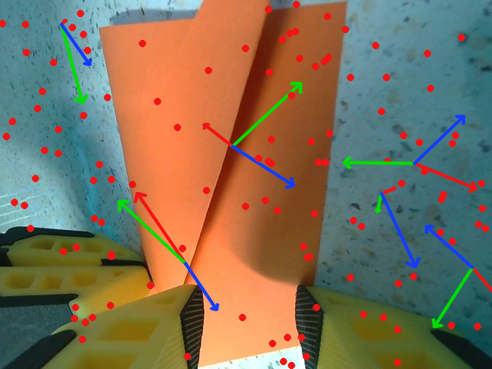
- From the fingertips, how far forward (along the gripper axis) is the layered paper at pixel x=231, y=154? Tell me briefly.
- 0.019 meters along the approach axis.
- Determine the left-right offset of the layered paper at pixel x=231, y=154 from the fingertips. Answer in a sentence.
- That's 0.006 meters to the left.
